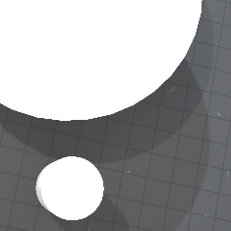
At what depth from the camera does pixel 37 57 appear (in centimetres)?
31.9

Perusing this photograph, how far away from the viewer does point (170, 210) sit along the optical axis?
0.328 metres

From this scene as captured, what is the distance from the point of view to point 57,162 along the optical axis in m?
0.269

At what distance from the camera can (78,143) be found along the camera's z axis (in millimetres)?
322

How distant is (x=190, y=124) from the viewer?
1.108 feet

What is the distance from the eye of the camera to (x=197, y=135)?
1.108 feet
